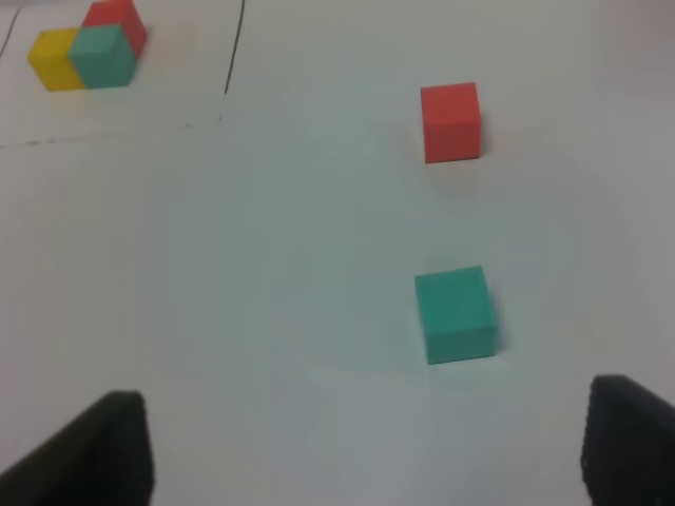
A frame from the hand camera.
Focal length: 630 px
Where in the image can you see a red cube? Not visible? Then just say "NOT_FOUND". (450, 120)
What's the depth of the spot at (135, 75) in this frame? ~61.6 cm.
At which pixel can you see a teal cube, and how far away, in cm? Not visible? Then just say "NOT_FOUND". (455, 312), 36.6 cm
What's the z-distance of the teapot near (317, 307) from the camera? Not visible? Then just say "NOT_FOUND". NOT_FOUND
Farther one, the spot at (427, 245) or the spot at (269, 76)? The spot at (269, 76).
